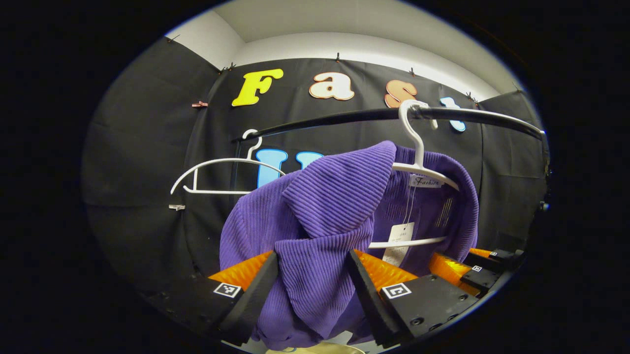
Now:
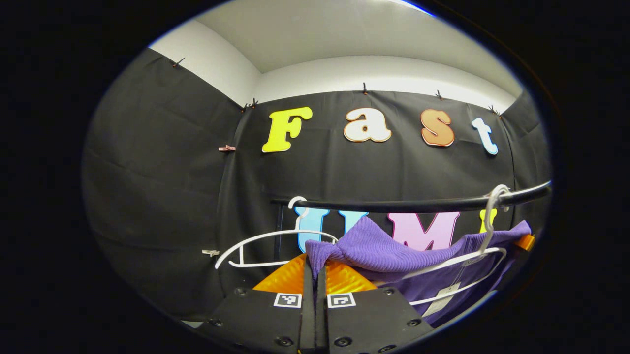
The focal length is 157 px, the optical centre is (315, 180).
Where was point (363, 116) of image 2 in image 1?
[330, 78]
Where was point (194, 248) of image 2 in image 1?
[161, 203]
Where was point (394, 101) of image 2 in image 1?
[364, 70]
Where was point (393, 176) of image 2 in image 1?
[348, 130]
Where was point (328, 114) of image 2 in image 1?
[297, 75]
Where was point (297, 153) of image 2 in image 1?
[263, 106]
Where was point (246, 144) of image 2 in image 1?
[218, 101]
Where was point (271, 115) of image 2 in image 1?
[246, 75]
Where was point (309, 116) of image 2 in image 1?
[279, 76]
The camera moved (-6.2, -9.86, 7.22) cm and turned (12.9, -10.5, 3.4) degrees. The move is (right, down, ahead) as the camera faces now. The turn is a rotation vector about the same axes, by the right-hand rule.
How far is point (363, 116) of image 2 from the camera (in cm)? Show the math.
In image 1: (330, 78)
Lens distortion: too large to triangulate
Estimated depth ~ 71.9 cm
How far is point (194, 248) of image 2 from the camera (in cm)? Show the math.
In image 1: (161, 203)
Lens distortion: too large to triangulate
Estimated depth ~ 58.1 cm
